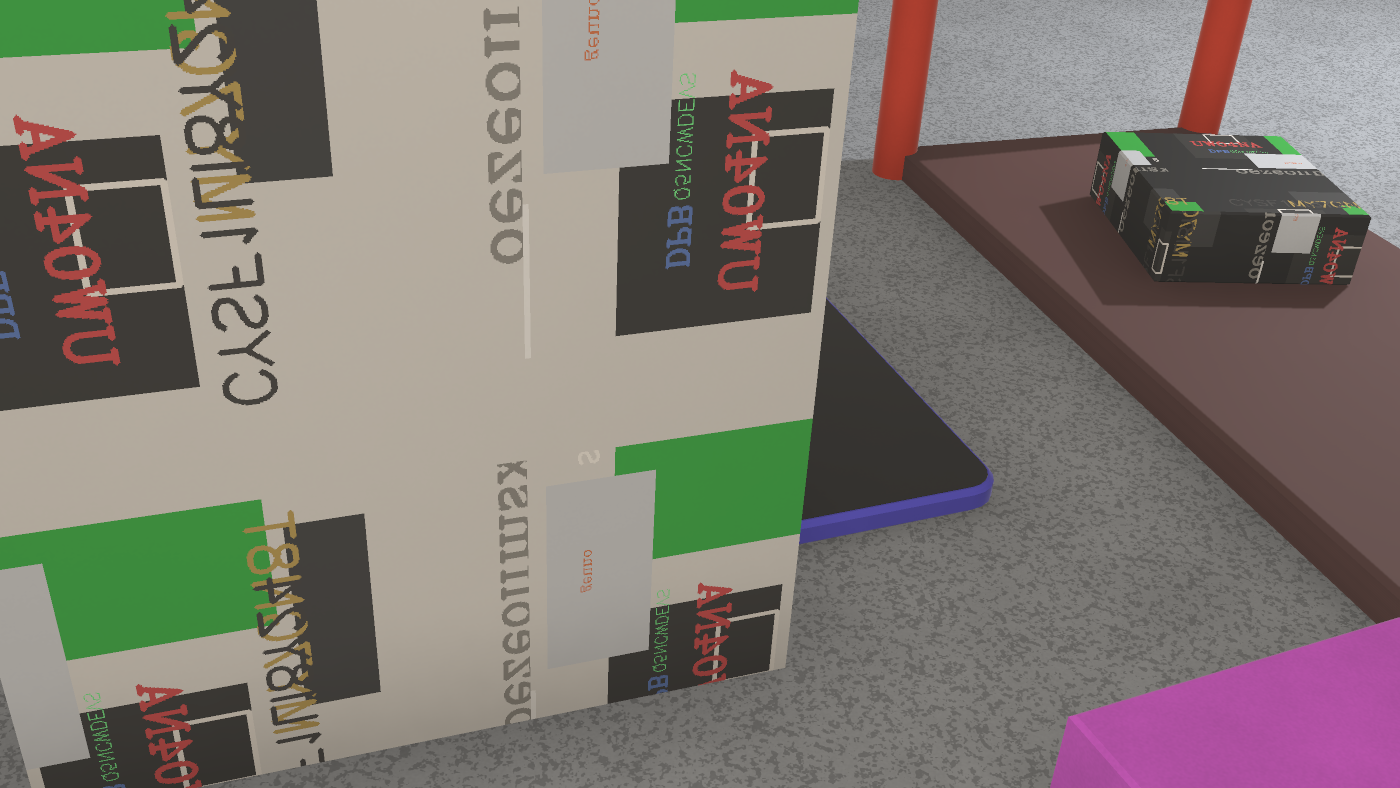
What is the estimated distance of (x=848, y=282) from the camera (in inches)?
20.64

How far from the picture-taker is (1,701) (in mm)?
320

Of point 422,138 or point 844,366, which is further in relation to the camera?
point 844,366

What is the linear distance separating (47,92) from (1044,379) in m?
0.335

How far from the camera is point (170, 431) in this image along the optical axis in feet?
0.839

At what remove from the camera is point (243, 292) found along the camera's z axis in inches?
9.70

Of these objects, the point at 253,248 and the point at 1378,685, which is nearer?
the point at 253,248

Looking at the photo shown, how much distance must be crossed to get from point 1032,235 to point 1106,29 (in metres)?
0.340

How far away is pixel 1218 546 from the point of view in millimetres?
395

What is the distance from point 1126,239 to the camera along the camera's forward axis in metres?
0.537

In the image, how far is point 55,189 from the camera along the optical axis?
22.7cm

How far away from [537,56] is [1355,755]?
0.679 ft

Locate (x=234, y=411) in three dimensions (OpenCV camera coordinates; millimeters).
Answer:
(-86, 3, 258)

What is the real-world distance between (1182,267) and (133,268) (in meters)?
0.385

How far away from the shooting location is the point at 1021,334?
0.496 metres

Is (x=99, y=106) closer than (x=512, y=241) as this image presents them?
Yes

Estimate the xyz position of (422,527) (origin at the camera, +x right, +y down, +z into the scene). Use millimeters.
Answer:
(-57, 27, 285)

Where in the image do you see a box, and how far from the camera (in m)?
[1227, 209], 0.501 m
